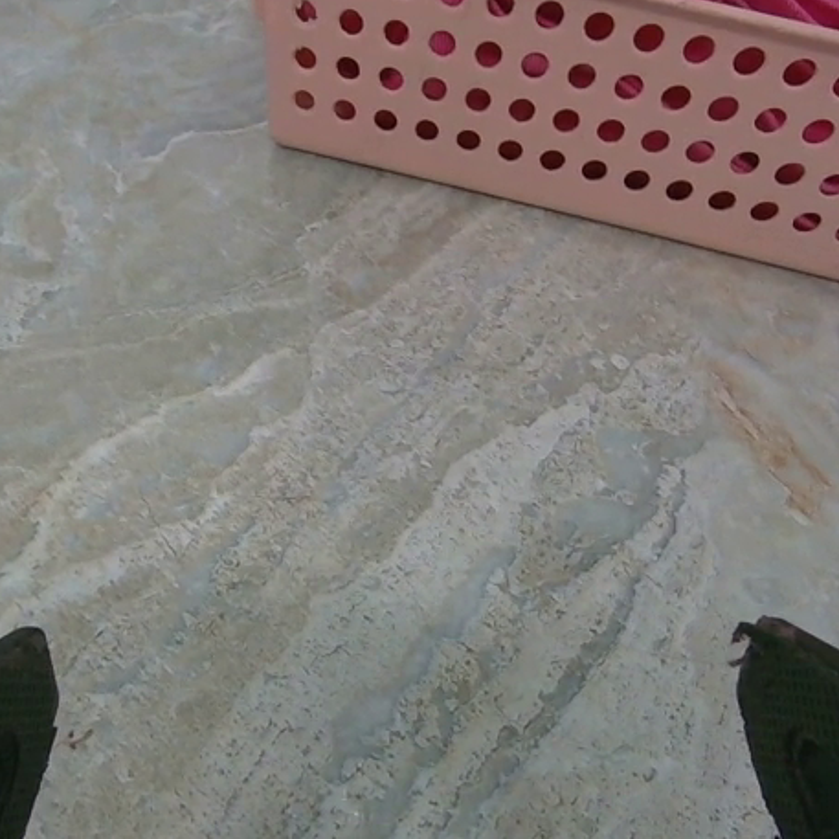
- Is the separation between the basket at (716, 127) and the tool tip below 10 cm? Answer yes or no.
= No.
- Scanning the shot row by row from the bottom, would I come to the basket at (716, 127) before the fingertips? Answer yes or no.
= No.
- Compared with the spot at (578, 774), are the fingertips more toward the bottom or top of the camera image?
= Top.
